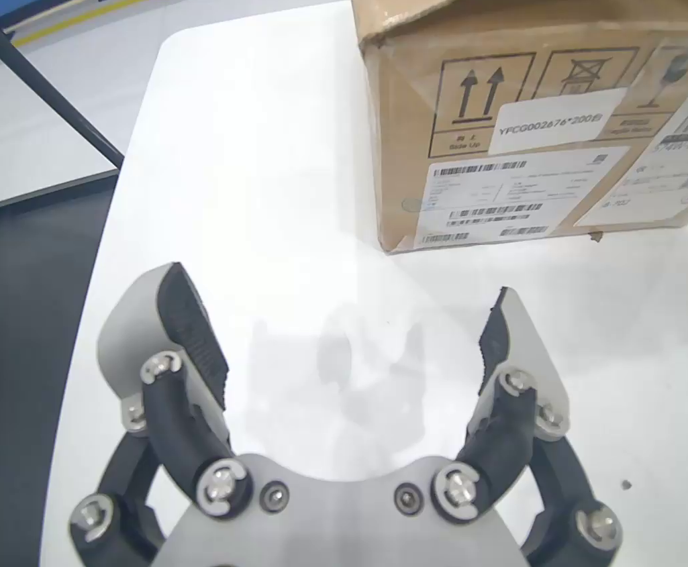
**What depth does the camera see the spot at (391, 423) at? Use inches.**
8.6 in.

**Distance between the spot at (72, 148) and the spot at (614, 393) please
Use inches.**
69.5 in.

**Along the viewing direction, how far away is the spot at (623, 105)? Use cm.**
13.3 cm.

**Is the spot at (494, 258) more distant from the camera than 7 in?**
Yes.

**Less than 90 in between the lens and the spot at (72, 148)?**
Yes.

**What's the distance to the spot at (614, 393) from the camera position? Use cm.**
20.6 cm.

